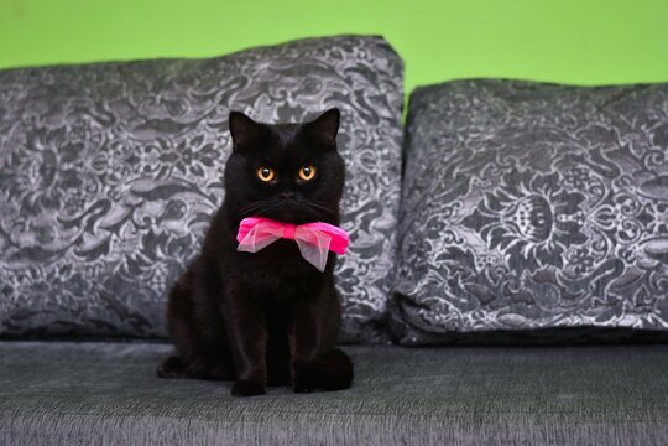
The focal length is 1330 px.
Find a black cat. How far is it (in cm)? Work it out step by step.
Location: (271, 280)
Edge pixels: (244, 394), (291, 124)
Size in pixels = √((291 - 244)² + (394 - 124)²) = 274 px
Actual size ≈ 28.5 cm
Distance from the camera = focal length × actual size / size in pixels = 1330 × 28.5 / 274 = 138.3 cm
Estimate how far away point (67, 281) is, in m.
1.66
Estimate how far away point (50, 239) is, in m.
1.67
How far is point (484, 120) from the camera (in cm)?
165.9
